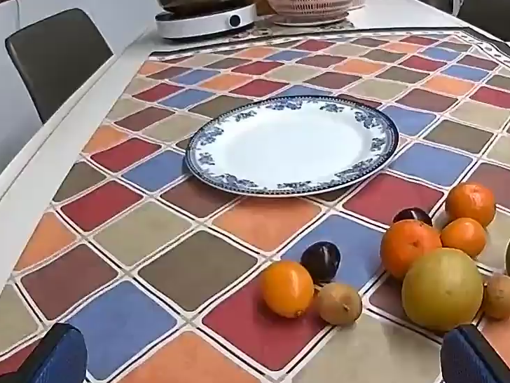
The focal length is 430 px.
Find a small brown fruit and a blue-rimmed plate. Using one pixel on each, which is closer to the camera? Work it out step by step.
Small brown fruit: at (336, 303), depth ≈ 24.7 cm
Blue-rimmed plate: at (281, 144), depth ≈ 45.5 cm
Compare the depths: 24.7 < 45.5
Closer: small brown fruit
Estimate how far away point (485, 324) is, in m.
0.238
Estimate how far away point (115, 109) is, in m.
0.631
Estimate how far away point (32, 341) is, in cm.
26.8
